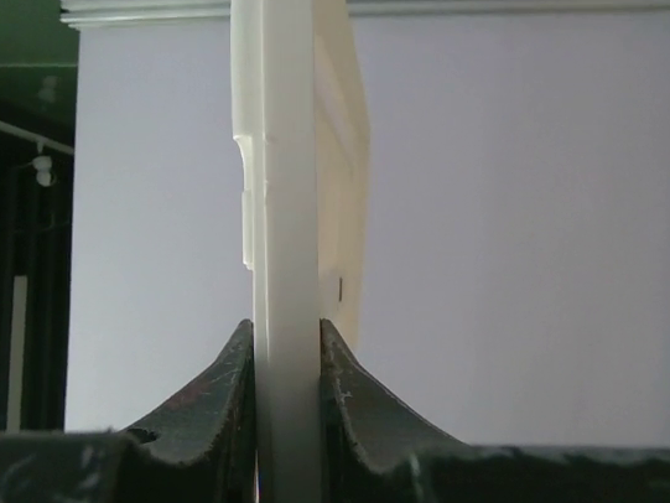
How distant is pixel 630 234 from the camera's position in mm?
762

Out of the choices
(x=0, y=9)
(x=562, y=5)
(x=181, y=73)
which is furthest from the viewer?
(x=0, y=9)

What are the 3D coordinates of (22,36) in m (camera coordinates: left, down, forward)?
(0.835, -0.575, 1.380)

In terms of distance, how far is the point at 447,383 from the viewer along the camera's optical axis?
78.9 centimetres

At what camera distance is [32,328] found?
2367 mm

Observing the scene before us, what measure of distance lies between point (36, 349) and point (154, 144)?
1.98m

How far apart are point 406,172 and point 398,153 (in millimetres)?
32

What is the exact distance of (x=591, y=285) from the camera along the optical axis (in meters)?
0.77

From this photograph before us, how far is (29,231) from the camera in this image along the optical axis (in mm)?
2283

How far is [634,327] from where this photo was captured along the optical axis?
29.96 inches

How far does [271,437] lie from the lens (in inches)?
4.03

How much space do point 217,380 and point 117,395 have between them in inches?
33.25

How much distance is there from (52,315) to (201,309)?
1937 mm

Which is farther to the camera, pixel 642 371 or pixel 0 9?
pixel 0 9

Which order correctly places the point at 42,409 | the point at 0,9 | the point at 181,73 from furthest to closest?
the point at 42,409, the point at 0,9, the point at 181,73

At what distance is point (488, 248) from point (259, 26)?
71.7cm

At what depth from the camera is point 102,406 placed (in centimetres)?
84.7

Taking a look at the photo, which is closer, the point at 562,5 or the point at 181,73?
the point at 562,5

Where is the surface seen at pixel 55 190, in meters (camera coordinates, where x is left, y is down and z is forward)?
(1.274, -0.279, 2.359)

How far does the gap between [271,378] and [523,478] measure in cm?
7.4

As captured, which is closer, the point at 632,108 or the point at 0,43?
the point at 632,108

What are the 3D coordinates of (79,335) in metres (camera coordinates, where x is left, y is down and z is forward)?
(0.418, 0.137, 0.851)

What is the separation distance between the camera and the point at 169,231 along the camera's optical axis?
83.4 centimetres
